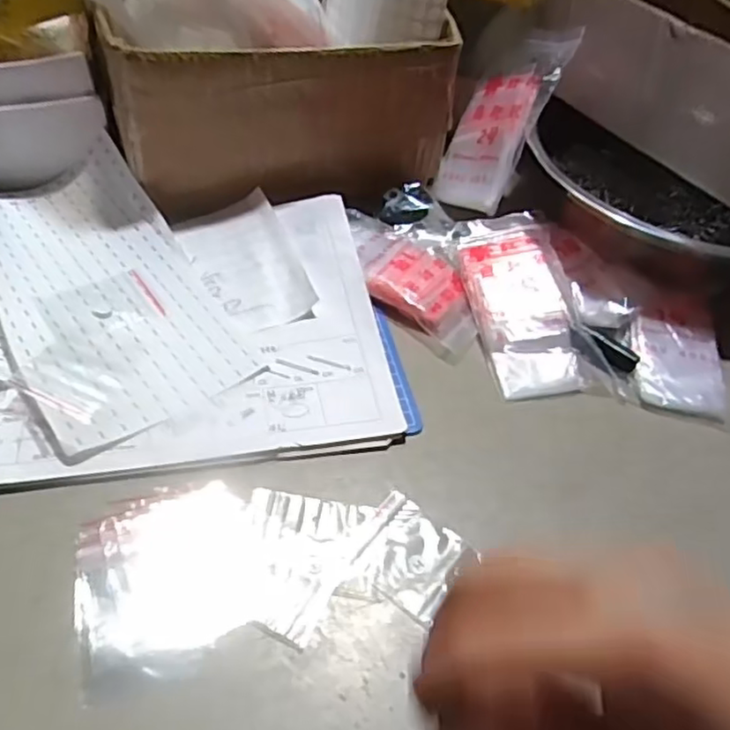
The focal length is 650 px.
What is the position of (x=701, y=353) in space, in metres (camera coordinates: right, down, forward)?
(0.221, -0.008, 0.426)

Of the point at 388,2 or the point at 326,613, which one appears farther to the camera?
the point at 388,2

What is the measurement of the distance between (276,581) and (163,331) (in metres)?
0.181

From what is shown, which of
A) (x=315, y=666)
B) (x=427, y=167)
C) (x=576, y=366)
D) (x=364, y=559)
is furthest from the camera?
(x=427, y=167)

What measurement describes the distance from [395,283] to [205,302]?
0.127 metres

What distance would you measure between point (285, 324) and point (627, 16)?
33.6 centimetres

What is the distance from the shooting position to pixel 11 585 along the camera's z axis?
0.978 ft

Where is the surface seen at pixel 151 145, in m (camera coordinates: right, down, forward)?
(-0.149, -0.152, 0.450)

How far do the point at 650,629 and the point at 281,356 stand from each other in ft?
0.906

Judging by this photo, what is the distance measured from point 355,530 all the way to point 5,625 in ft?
0.535

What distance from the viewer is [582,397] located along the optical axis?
41.0cm

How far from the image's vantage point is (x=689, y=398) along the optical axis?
1.334 feet

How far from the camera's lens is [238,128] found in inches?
17.99

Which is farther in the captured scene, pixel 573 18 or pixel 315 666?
pixel 573 18

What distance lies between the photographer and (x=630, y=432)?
39.4cm

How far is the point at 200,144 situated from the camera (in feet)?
1.502

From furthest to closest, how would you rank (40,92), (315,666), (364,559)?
(40,92) → (364,559) → (315,666)

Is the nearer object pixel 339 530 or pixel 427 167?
pixel 339 530

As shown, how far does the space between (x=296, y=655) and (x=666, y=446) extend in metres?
0.245

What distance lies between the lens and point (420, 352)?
0.421m

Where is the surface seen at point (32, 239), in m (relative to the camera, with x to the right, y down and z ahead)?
(-0.232, -0.087, 0.451)

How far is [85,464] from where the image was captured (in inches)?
13.23

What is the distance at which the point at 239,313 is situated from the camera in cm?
42.3
